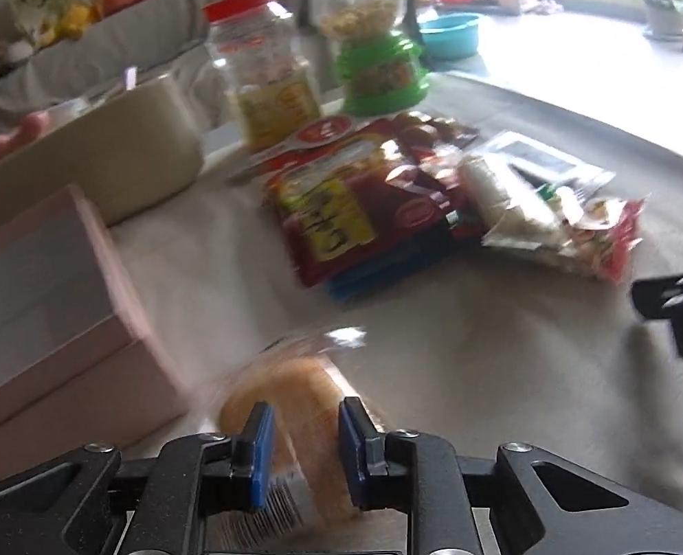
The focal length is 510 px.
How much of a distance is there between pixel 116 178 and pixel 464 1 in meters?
3.563

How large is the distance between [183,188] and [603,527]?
0.442 m

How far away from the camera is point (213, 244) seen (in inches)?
14.32

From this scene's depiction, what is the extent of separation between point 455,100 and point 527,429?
1.157ft

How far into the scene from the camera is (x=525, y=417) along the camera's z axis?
0.634ft

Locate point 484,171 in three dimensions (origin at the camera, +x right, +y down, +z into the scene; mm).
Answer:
(80, -59, 278)

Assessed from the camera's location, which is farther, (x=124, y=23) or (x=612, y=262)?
(x=124, y=23)

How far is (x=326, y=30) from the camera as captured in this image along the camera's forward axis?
451 millimetres

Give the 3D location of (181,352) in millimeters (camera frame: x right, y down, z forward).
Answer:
(-90, 42, 281)

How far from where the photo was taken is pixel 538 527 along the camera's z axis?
68 millimetres

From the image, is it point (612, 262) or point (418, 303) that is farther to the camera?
point (418, 303)

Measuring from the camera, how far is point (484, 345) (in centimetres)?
22.9

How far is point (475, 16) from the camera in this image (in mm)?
2401

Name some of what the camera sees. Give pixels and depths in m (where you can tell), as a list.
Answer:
- pink box (24,331): 0.338 m
- wrapped bun (297,406)

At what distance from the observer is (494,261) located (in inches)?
10.77

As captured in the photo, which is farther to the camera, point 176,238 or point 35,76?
point 35,76

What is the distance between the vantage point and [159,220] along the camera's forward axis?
0.417 meters

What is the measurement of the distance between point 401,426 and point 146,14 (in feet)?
6.718
